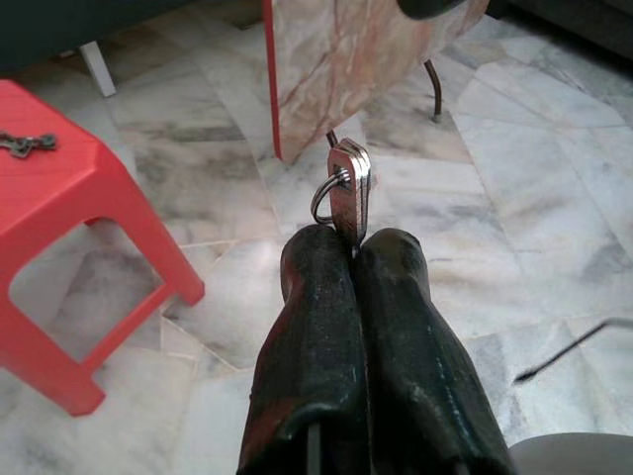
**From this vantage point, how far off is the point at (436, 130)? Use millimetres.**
1279 millimetres or so.

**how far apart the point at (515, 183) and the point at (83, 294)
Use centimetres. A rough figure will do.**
Looks like 118 centimetres.

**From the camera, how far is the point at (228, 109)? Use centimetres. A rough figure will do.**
Maybe 124 centimetres.

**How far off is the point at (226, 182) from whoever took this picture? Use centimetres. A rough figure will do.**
Roughly 109 centimetres from the viewpoint.

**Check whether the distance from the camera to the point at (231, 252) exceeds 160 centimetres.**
no

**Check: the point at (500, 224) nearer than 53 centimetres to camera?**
no

